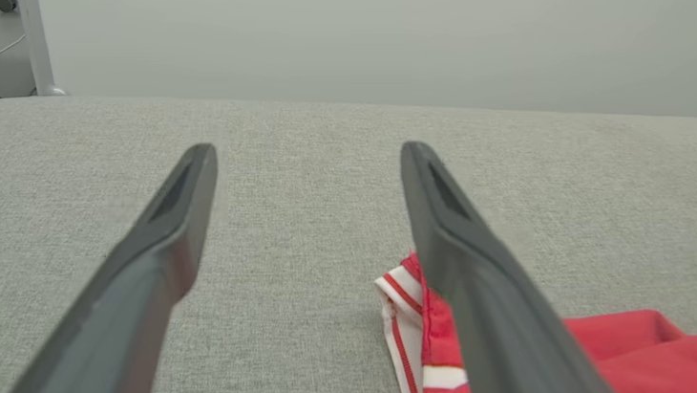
- Between the spot at pixel (156,233) and the spot at pixel (339,311), which is nearer the lens?
= spot at pixel (156,233)
- Tell me which of the spot at pixel (362,307) and the spot at pixel (534,60) sits nearer to the lens.
= spot at pixel (362,307)
- Please report the distance between the lens and the spot at pixel (665,309). Measure in cm. Leave out the unit.
= 30.1
- As seen in the photo, which lies farther from the camera: the spot at pixel (394,297) or the spot at pixel (471,227)?
= spot at pixel (394,297)
- What is the distance between the spot at pixel (362,307) and the spot at pixel (471,227), measured point to point (cm)? Leave out the unit.
= 19.0
- How far is the spot at pixel (665,309) located from the spot at pixel (534,60) (cm)? Leave out the unit.
= 51.6
